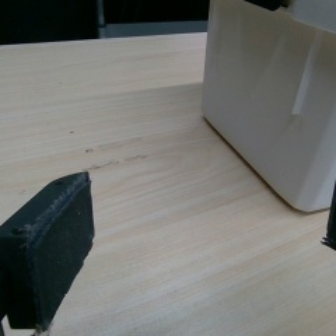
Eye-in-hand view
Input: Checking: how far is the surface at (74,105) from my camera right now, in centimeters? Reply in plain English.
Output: The distance between the lens and the surface at (74,105) is 32.8 cm.
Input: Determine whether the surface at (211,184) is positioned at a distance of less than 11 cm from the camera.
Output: No.
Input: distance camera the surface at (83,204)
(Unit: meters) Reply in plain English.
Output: The distance from the camera to the surface at (83,204) is 0.093 m.
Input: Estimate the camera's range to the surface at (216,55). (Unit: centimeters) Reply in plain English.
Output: Seen from the camera, the surface at (216,55) lies at a depth of 26.6 cm.
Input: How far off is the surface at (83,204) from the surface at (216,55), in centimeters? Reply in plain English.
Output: distance from the surface at (216,55) to the surface at (83,204) is roughly 21.7 cm
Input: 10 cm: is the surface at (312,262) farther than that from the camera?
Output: Yes.
